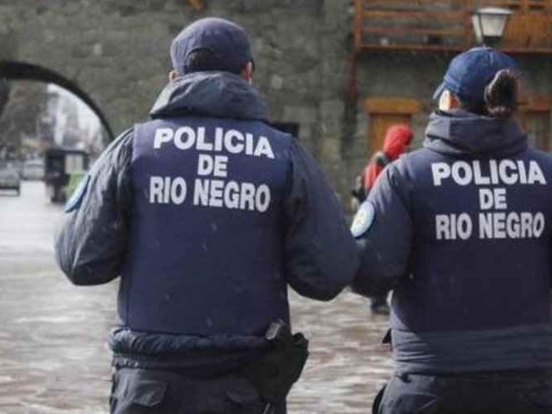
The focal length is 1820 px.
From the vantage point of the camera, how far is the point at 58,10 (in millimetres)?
29564

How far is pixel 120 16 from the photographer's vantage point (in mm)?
29585

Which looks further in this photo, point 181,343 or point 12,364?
point 12,364

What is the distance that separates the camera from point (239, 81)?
502 cm

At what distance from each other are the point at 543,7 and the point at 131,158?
2643cm

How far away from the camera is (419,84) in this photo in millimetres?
30467

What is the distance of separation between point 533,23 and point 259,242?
1028 inches

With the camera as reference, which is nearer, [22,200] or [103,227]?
[103,227]

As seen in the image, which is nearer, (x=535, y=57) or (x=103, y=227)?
(x=103, y=227)

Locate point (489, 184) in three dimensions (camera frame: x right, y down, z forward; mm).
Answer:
(598, -63, 5113)

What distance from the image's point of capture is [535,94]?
30870 millimetres

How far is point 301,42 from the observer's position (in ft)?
98.3

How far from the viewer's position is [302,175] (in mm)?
4968

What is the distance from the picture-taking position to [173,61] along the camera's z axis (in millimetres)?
5151

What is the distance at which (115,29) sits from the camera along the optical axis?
29597mm

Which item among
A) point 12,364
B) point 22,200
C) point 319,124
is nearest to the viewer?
point 12,364

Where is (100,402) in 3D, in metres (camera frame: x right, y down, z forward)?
(-1.02, 1.14, 10.58)

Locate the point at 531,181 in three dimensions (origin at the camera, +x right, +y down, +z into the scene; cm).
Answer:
(72, -7, 517)

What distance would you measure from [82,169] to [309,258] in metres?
66.8

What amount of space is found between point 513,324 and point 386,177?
0.54 metres

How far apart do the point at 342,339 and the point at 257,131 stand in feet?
31.1

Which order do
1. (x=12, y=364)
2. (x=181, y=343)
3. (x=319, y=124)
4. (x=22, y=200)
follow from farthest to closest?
(x=22, y=200) → (x=319, y=124) → (x=12, y=364) → (x=181, y=343)

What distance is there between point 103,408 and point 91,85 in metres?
19.6
